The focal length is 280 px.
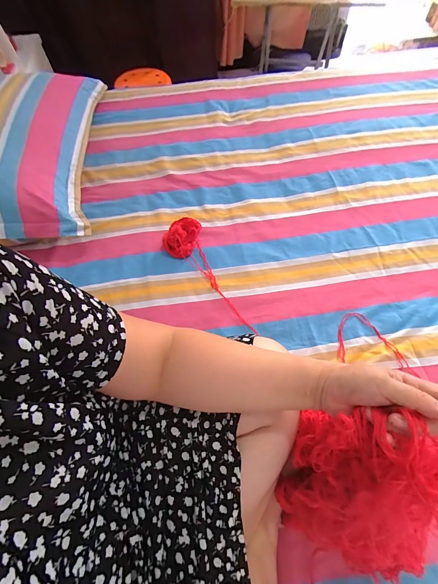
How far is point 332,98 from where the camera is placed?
935 millimetres

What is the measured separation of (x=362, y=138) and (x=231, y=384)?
33.64 inches

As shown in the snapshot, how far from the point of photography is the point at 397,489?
0.824ft

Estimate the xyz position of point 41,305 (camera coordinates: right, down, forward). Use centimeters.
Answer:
(-14.8, 1.1, 23.5)

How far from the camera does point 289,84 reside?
992 mm

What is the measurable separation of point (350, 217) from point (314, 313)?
11.21 inches

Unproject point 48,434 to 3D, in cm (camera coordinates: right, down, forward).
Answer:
(-13.6, 11.3, 22.4)

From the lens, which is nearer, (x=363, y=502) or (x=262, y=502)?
(x=363, y=502)

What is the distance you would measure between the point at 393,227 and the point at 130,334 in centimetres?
65.7

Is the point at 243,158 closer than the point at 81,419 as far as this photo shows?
No

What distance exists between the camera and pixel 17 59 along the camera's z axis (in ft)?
4.033

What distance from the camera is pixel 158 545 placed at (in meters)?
0.327

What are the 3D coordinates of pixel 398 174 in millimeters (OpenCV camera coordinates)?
(484, -317, 761)

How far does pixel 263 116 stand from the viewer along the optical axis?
908 mm

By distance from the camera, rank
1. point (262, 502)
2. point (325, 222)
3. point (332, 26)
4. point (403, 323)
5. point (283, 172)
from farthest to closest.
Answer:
point (332, 26), point (283, 172), point (325, 222), point (403, 323), point (262, 502)

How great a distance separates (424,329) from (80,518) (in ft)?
2.037

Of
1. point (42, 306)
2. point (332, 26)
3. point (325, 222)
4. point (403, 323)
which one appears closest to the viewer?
point (42, 306)

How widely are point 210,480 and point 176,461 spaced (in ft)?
0.156

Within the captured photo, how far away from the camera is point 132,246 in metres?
0.691

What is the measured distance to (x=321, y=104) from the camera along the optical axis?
931 millimetres

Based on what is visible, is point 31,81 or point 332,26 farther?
point 332,26

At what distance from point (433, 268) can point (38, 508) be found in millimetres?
767

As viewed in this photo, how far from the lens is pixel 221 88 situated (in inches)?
39.55
